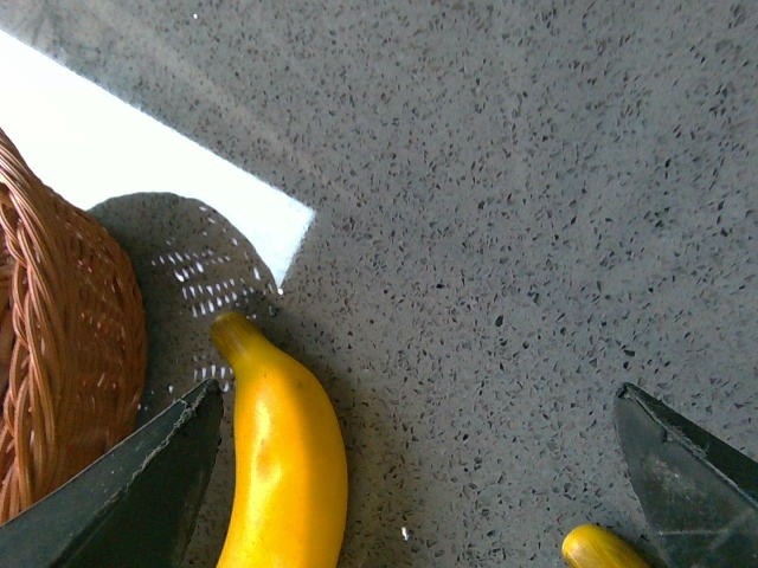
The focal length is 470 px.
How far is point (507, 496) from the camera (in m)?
0.16
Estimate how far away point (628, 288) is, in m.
0.15
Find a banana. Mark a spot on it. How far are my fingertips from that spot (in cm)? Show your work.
Where the fingertips would meet: pixel (415, 395), depth ≈ 10.0 cm
Banana: pixel (290, 484), depth ≈ 15.3 cm
Ahead = object depth - fingertip depth = 15.3 - 10.0 = 5.3 cm
Right of the fingertips ≈ -3.7 cm
Down from the fingertips ≈ 4.1 cm
Straight-line distance = sqrt(ahead^2 + right^2 + down^2) = sqrt(5.3^2 + (-3.7)^2 + 4.1^2) = 7.7 cm
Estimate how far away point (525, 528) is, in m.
0.16
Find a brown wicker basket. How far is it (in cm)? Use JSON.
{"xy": [72, 314], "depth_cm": 16.3}
